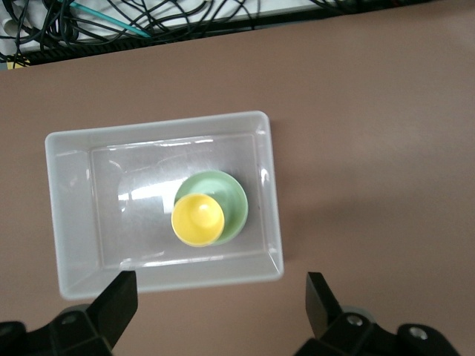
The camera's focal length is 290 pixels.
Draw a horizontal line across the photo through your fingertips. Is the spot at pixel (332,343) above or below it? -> The spot at pixel (332,343) appears below the fingertips in the photo.
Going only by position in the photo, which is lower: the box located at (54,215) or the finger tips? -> In the photo, the finger tips appear lower than the box located at (54,215).
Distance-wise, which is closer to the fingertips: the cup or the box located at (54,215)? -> It's the cup that's closer.
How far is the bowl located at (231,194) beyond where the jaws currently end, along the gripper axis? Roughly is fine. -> I'd say 0.31 m.
